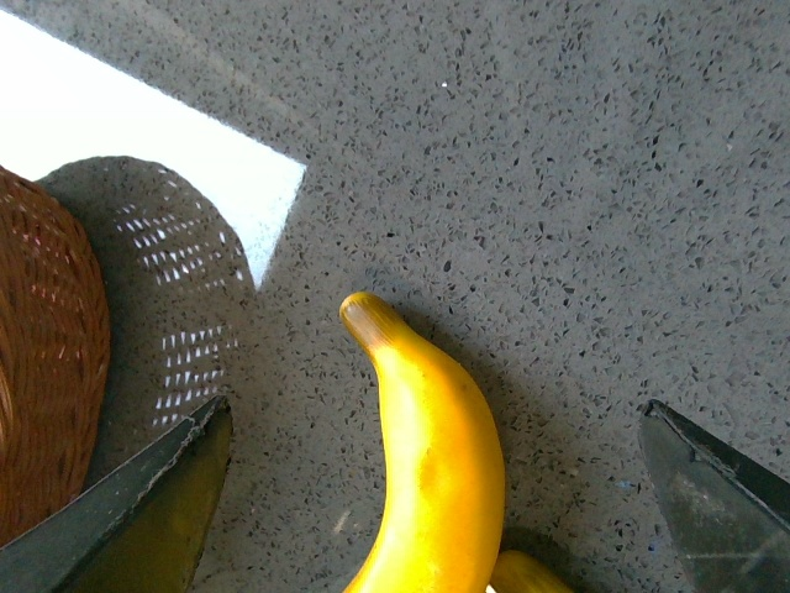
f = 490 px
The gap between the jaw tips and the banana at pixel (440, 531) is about 65 mm.
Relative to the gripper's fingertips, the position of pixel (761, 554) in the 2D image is lower.
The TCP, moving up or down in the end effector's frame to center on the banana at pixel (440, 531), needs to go 62 mm down.
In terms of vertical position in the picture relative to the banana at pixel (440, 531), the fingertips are further up.
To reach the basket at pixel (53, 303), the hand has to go left.
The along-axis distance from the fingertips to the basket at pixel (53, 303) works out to 92 mm.
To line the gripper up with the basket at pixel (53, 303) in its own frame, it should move 145 mm left and 28 mm down.
